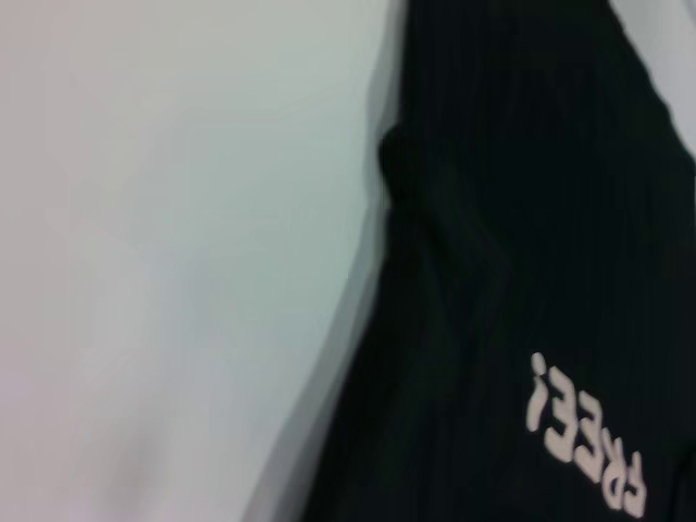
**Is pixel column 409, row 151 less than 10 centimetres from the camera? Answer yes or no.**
No.

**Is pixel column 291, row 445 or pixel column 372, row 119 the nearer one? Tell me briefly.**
That's pixel column 291, row 445.

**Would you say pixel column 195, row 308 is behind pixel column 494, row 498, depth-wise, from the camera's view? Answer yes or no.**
No.

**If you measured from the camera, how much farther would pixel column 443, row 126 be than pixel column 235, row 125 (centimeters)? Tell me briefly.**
Something like 10.2 centimetres.

